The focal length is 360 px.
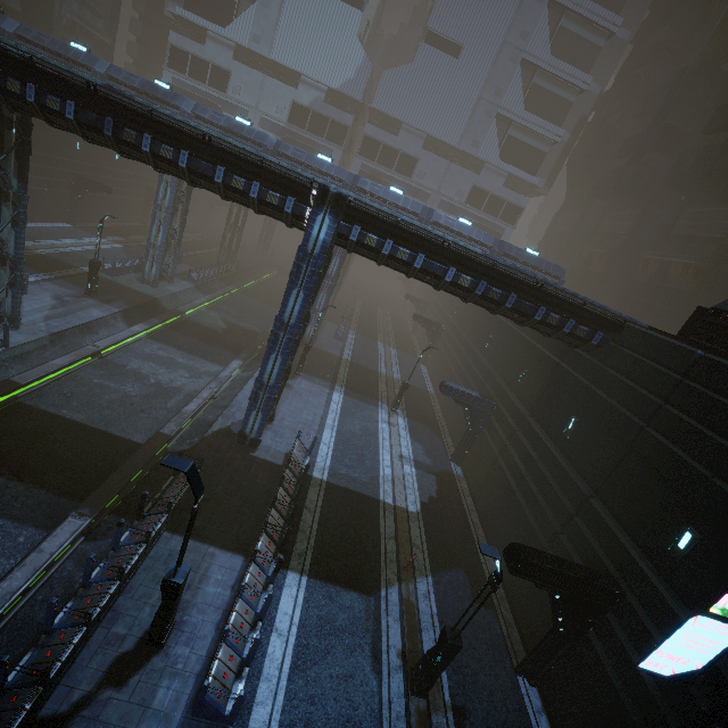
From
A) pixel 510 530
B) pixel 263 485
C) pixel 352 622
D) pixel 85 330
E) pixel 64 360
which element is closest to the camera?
pixel 352 622

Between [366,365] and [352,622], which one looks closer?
[352,622]

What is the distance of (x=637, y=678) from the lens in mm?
9617

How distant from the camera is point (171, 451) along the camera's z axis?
16719 mm

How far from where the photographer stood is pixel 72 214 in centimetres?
3578

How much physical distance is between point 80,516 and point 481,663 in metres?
14.3

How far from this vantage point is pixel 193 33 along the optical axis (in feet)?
156

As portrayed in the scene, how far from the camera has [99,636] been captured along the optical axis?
9125 mm

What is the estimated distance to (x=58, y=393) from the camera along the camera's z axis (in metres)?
17.3

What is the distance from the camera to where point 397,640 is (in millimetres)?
11969

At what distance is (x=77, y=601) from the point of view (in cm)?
945

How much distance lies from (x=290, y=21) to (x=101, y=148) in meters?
26.9

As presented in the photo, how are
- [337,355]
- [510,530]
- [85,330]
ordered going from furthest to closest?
[337,355]
[85,330]
[510,530]

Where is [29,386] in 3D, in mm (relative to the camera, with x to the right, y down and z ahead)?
(-15315, 1014, 16641)

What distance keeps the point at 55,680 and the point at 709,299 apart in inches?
1601

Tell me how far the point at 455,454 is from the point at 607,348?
1147cm

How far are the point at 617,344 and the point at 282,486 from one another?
14957mm

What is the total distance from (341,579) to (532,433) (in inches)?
434

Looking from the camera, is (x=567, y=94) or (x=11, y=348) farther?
(x=567, y=94)

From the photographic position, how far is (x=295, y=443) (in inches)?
704

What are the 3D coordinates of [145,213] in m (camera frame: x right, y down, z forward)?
(-28.22, -19.42, 46.91)

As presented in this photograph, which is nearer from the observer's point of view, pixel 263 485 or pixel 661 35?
pixel 263 485

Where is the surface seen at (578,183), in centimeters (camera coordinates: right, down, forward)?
(2916, -2452, 4950)
